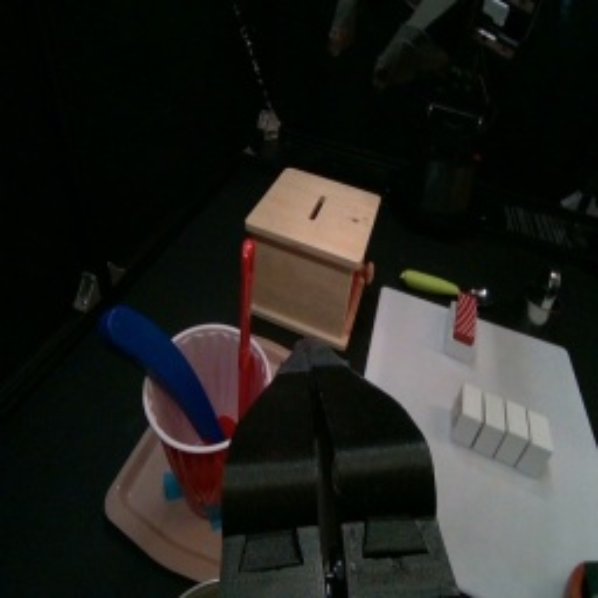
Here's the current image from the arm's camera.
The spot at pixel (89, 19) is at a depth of 16.1 in.
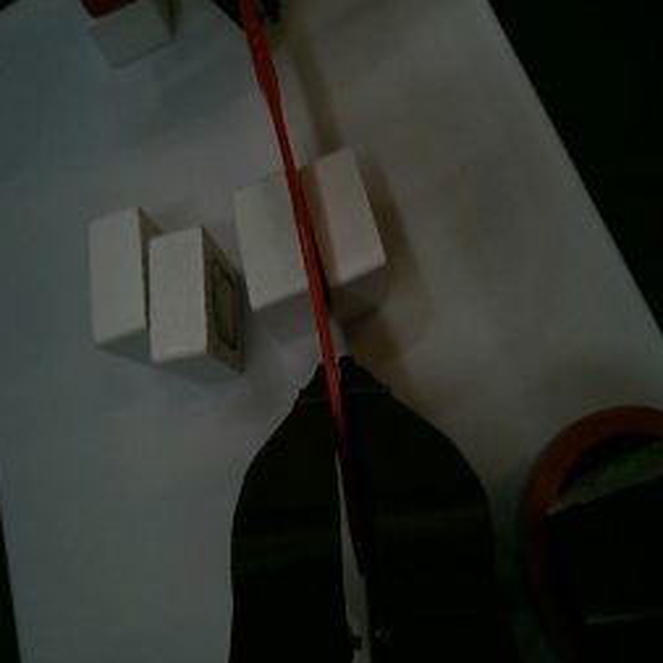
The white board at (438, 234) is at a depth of 6.3 in.
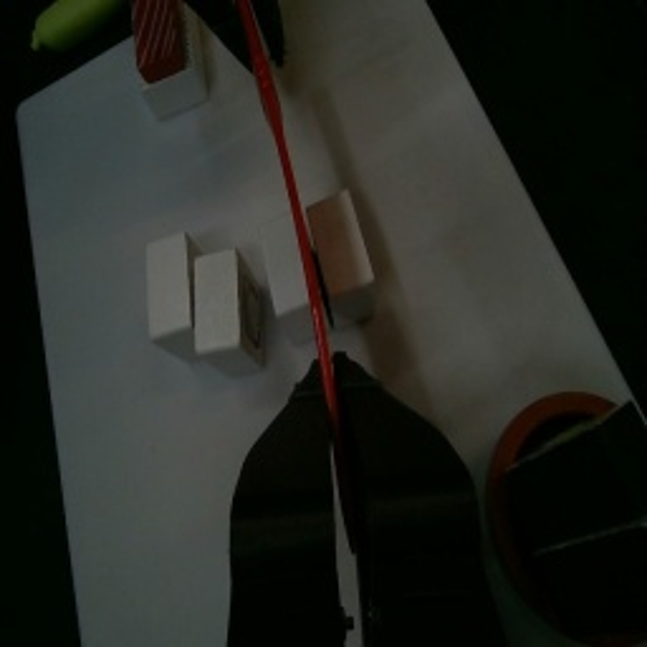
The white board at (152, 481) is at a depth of 7.6 in.
